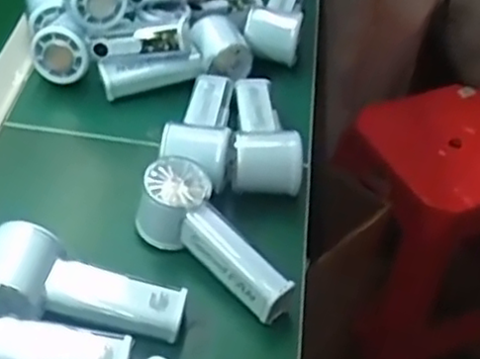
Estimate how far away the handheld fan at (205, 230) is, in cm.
56.3
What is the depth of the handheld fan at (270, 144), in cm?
66.3
